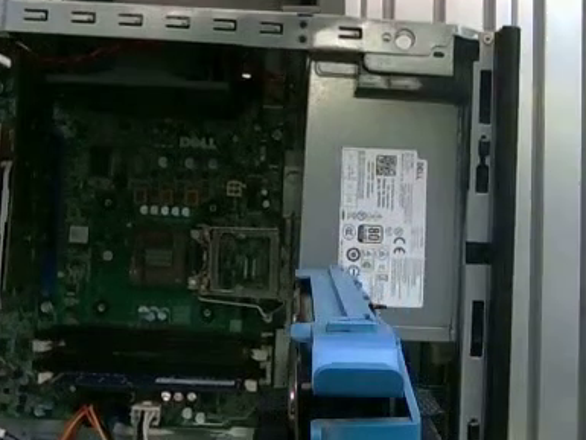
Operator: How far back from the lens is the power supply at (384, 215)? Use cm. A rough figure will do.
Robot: Approximately 30 cm.
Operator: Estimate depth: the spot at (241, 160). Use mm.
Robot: 435 mm from the camera.
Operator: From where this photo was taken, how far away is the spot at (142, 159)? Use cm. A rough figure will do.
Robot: 43 cm.
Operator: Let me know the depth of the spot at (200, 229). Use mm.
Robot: The camera is 431 mm from the spot at (200, 229).
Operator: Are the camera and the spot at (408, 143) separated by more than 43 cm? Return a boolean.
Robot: False
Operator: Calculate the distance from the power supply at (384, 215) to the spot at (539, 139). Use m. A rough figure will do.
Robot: Close to 0.23 m.
